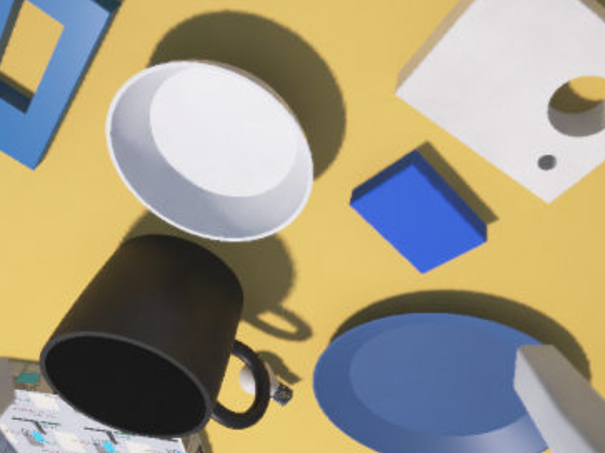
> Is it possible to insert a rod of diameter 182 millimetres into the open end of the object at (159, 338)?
nope
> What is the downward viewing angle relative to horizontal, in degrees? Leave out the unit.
48
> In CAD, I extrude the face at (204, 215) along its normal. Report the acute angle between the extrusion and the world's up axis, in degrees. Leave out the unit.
64
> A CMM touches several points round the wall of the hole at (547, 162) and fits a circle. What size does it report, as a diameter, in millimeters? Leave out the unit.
8
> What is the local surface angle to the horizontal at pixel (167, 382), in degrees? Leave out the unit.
87
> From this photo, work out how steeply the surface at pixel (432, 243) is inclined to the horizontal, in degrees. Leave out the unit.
0
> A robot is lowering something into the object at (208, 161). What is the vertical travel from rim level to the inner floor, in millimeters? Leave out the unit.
22
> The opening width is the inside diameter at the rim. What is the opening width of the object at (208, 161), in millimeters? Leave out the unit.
95
